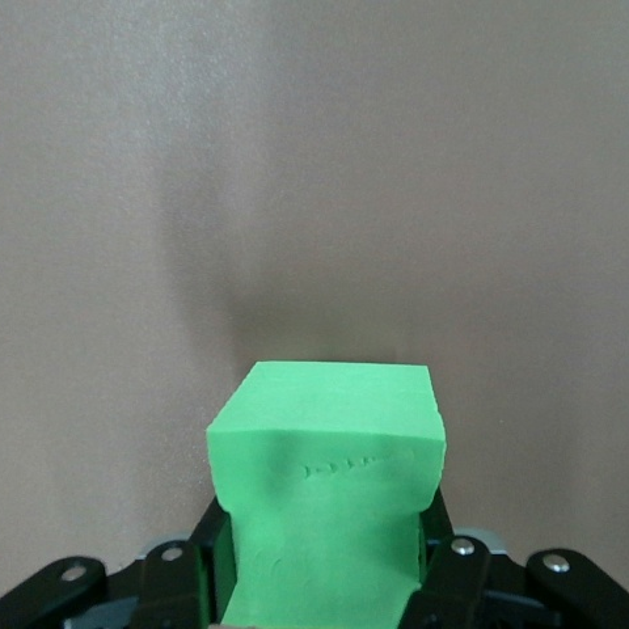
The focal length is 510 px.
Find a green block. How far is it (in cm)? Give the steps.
Pixel: (326, 451)
Edges: (218, 495), (431, 495)
Span in pixels = 431 - 218 = 213 px
Physical span ≈ 5.6 cm
Depth = focal length · physical span / span in pixels = 510 · 5.6 / 213 = 13.4 cm
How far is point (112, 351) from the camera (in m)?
0.18
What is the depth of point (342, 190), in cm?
17.5
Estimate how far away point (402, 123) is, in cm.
17.2
